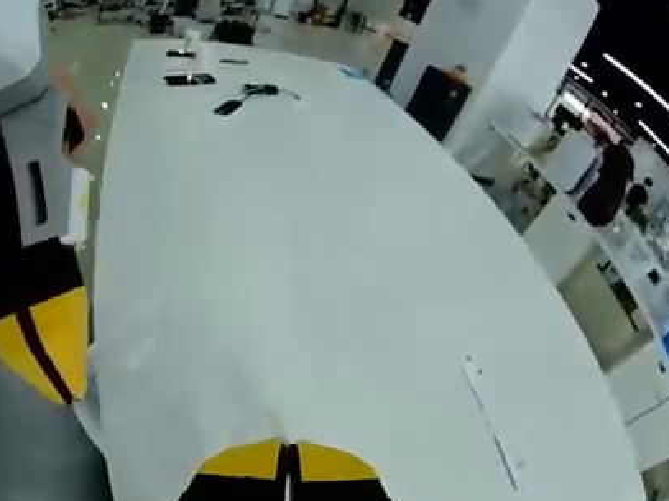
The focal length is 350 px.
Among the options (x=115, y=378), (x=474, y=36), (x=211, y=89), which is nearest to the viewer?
(x=115, y=378)

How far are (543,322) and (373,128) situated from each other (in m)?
0.825

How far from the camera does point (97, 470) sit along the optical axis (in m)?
0.261

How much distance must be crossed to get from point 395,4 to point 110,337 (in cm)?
631.2

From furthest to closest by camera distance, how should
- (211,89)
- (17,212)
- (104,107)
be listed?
(104,107), (211,89), (17,212)

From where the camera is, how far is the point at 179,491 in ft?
0.932

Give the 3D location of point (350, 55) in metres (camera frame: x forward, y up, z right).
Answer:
(4.965, 3.145, 0.357)

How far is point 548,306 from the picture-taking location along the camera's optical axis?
0.864 m

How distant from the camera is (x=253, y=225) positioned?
0.612 metres

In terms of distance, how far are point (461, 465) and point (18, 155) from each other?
0.602 m

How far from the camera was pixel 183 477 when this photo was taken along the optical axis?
29.8 centimetres

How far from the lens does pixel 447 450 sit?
1.477 feet

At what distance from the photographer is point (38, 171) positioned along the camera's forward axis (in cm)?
9.6

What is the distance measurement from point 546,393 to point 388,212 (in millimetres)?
562

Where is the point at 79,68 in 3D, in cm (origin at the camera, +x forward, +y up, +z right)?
(251.5, 199.1, -253.2)

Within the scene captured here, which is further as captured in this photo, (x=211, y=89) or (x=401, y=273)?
(x=211, y=89)

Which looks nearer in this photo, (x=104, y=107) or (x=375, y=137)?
(x=375, y=137)

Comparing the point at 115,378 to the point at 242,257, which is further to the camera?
the point at 242,257

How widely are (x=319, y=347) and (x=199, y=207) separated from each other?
0.328 m

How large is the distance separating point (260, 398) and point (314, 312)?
0.169 m

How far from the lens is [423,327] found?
603 mm

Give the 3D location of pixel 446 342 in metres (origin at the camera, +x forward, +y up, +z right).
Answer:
(0.601, -0.165, 0.209)

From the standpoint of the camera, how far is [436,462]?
430mm
